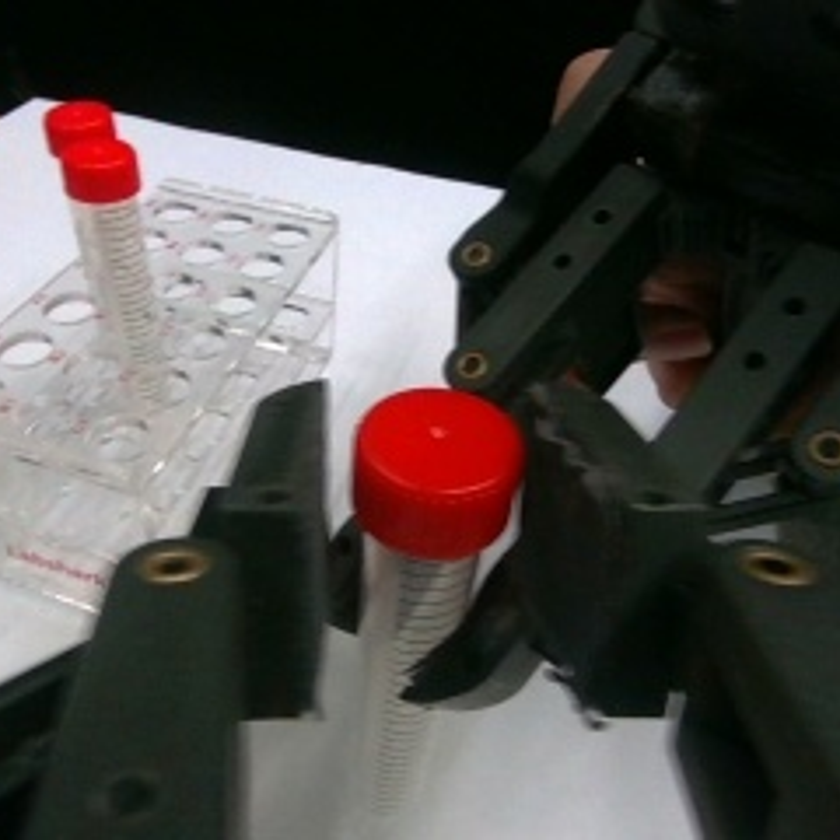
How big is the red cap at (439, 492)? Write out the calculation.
True size ≈ 2.1 cm
Edges: (439, 390), (439, 558)
Size in the image = 558 - 390 = 168 px
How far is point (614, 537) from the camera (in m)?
0.073
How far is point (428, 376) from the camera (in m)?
0.345
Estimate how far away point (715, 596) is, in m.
0.067
